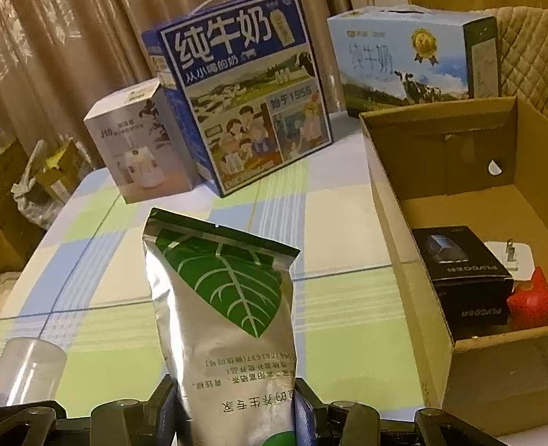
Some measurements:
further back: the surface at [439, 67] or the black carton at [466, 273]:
surface at [439, 67]
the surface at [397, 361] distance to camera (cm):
32.9
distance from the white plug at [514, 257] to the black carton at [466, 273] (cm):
10.2
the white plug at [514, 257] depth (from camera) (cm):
34.3
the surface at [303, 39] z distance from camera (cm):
57.6
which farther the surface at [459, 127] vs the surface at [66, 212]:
surface at [66, 212]
